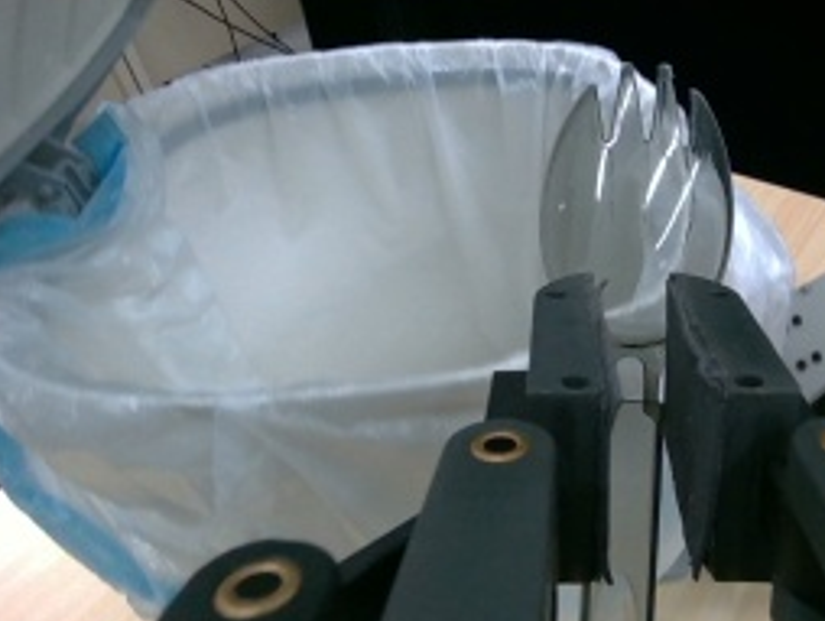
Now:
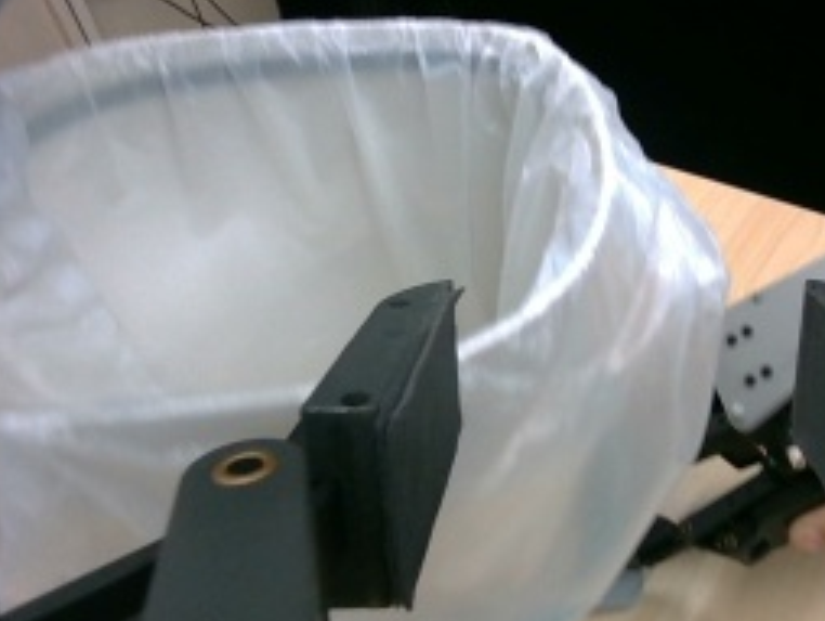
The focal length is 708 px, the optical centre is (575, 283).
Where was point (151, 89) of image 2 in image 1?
[255, 108]
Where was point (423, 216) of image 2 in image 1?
[495, 218]
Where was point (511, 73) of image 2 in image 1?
[583, 88]
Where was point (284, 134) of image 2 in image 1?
[369, 146]
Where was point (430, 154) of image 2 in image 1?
[503, 162]
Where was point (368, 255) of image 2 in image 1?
[441, 254]
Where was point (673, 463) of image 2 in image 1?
hidden
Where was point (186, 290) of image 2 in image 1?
[278, 289]
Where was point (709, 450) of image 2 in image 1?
hidden
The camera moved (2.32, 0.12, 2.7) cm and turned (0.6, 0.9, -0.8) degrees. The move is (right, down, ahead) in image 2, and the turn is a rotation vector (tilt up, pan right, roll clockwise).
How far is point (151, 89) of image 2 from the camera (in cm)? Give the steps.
Same point in image 1: (255, 108)
Lens distortion: small
Corrected for the turn = (255, 108) rotated by (-0.6, -0.9, 0.8) degrees = (245, 110)
Shift in x = 245 − 151 = 94 px
Pixels from centre = 245 − 575 = -330 px
Depth = (focal length × move right − pixels from centre × move ahead) ÷ shift = (708 × 2.32 − (-330) × 2.7) ÷ 94 = (1642.56 − (-891)) ÷ 94 = 2533.56 ÷ 94 = 27.0 cm
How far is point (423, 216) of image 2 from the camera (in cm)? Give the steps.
Same point in image 1: (495, 218)
Lens distortion: small
Corrected for the turn = (495, 218) rotated by (-0.6, -0.9, 0.8) degrees = (485, 224)
Shift in x = 485 − 423 = 62 px
Pixels from centre = 485 − 575 = -90 px
Depth = (focal length × move right − pixels from centre × move ahead) ÷ shift = (708 × 2.32 − (-90) × 2.7) ÷ 62 = (1642.56 − (-243)) ÷ 62 = 1885.56 ÷ 62 = 30.4 cm
